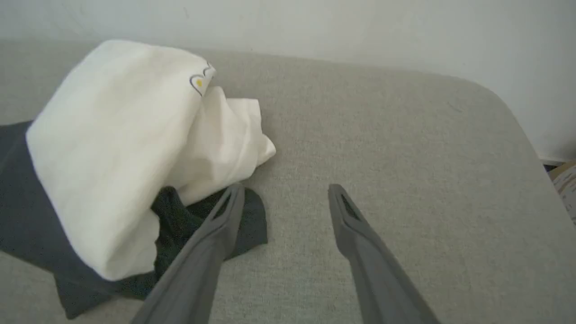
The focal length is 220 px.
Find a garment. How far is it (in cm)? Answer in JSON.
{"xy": [137, 132], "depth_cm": 13.1}
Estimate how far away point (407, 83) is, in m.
0.322
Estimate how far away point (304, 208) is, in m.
0.198
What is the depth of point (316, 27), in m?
0.411
